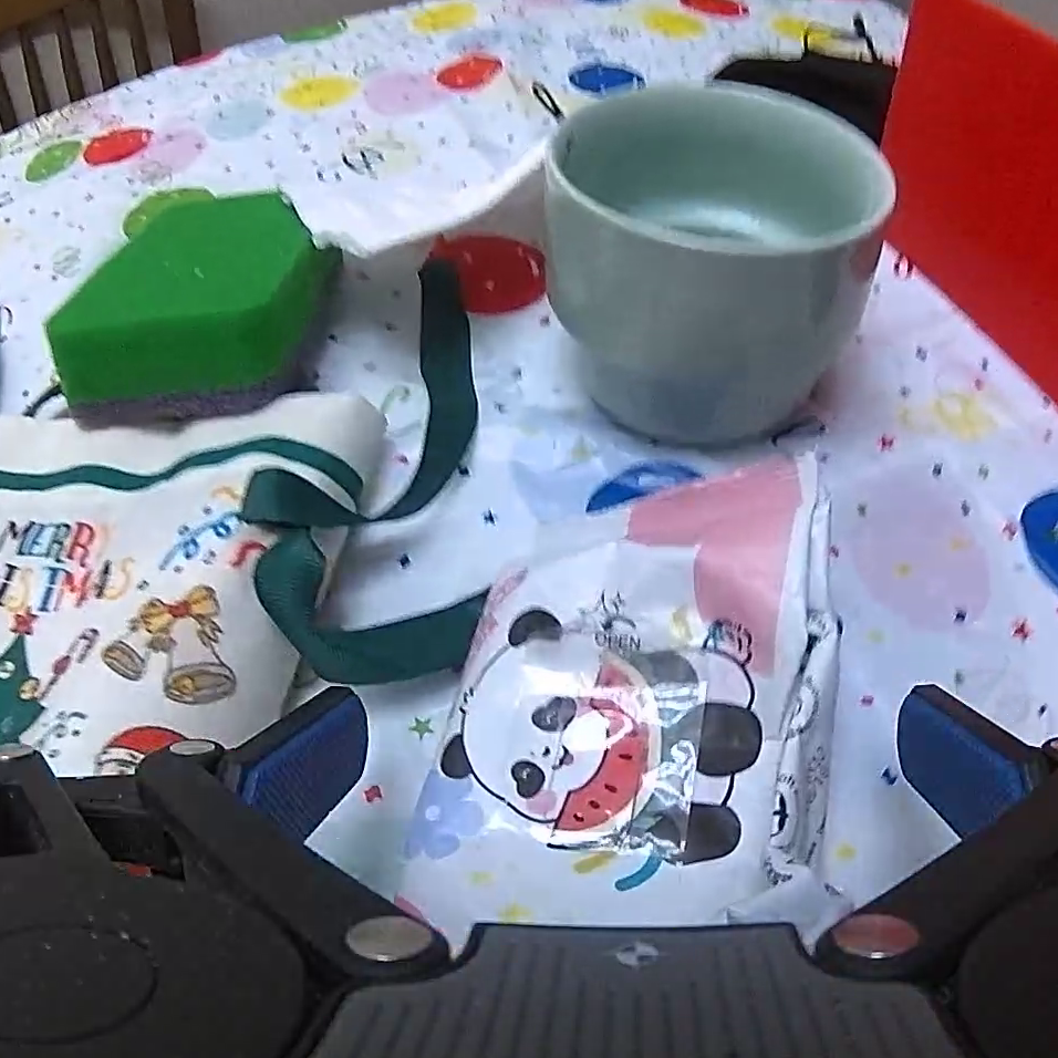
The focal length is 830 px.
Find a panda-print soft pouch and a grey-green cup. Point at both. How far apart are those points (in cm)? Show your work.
Panda-print soft pouch: at (639, 735), depth ≈ 14.2 cm
Grey-green cup: at (682, 296), depth ≈ 17.2 cm
Gap in the image plane ≈ 8.5 cm
Depth gap = 17.2 - 14.2 = 3.0 cm
Straight-line distance = √(gap in the image plane² + depth gap²) = √(8.5² + 3.0²) = 9.0 cm
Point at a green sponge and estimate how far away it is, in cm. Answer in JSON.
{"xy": [201, 320], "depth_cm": 17.8}
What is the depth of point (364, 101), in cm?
35.6
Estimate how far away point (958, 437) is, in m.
0.23
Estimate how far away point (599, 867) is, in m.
0.13
